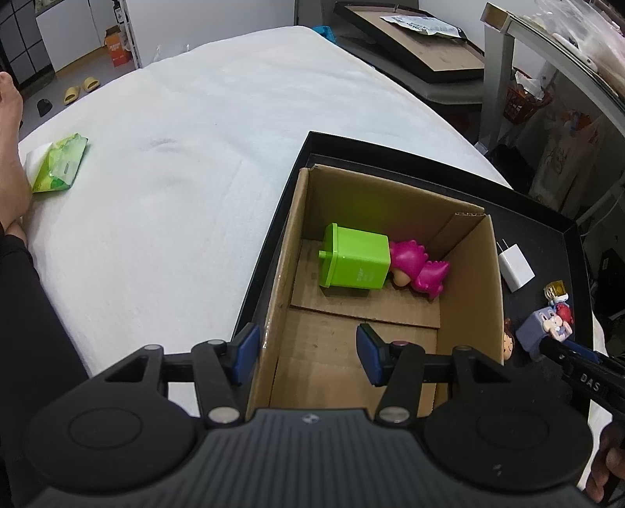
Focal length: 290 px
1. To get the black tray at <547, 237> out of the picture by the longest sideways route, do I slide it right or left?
left
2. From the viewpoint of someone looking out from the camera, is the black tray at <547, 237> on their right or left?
right
